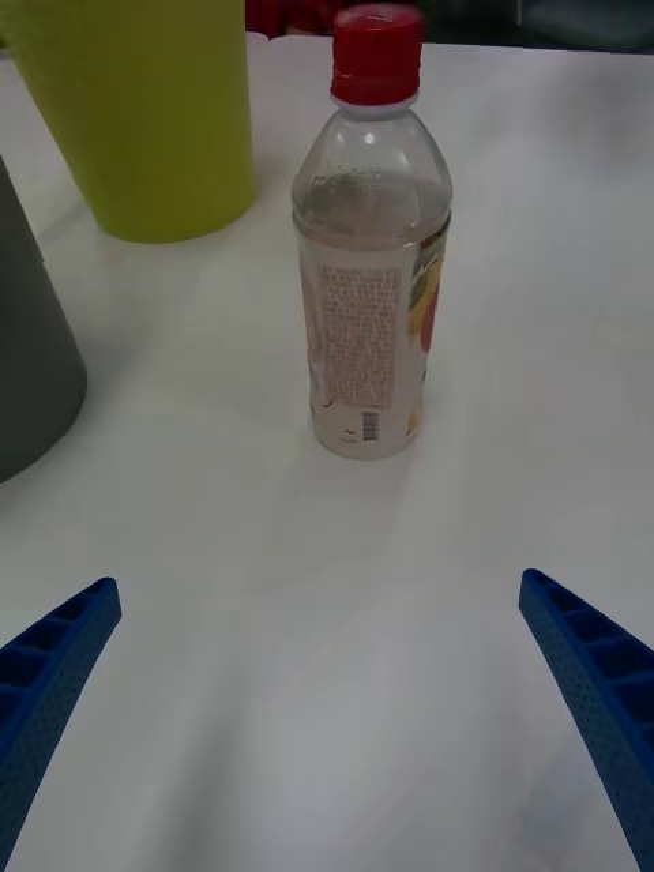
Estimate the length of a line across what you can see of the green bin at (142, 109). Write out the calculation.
Physical span ~ 15.8 cm
Edges: (45, 121), (250, 121)
Span in pixels = 250 - 45 = 205 px
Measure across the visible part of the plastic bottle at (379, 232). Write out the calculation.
Physical span ~ 6.3 cm
Edges: (296, 232), (447, 232)
Span in pixels = 447 - 296 = 151 px
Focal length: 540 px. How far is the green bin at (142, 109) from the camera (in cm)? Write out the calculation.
Distance = focal length * physical span / span in pixels = 540 * 15.8 / 205 = 41.6 cm
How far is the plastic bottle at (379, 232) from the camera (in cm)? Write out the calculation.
Distance = focal length * physical span / span in pixels = 540 * 6.3 / 151 = 22.5 cm
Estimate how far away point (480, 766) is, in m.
0.215
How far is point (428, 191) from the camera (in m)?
0.205
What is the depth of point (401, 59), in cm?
17.7
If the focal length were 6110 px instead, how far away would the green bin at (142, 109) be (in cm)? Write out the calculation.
Distance = focal length * physical span / span in pixels = 6110 * 15.8 / 205 = 470.9 cm
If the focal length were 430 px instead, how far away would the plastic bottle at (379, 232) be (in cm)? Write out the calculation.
Distance = focal length * physical span / span in pixels = 430 * 6.3 / 151 = 17.9 cm
